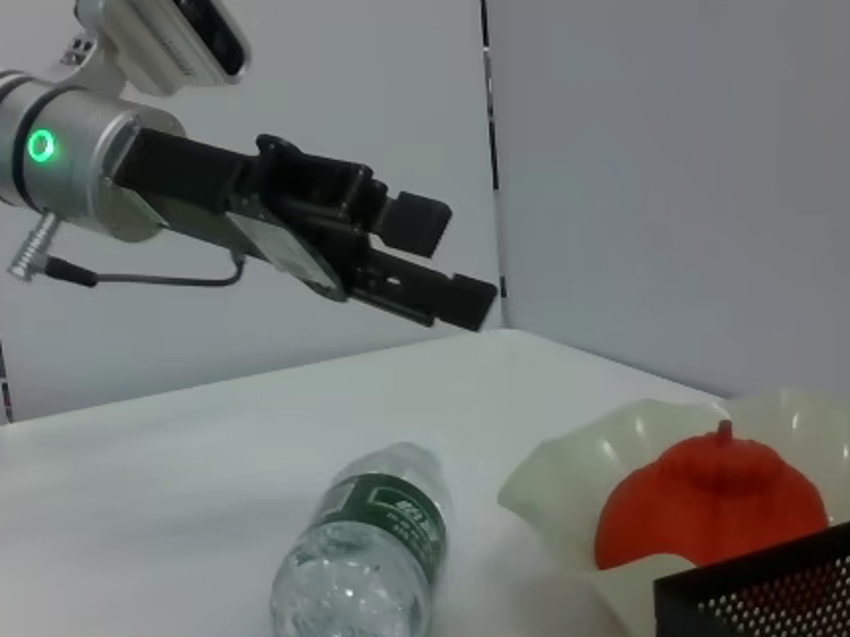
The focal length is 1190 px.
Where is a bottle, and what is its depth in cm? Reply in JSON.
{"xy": [357, 586], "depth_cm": 43.8}
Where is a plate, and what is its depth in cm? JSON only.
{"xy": [568, 482], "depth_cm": 51.5}
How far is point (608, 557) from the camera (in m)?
0.477
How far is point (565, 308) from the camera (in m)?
0.912
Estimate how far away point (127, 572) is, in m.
0.581
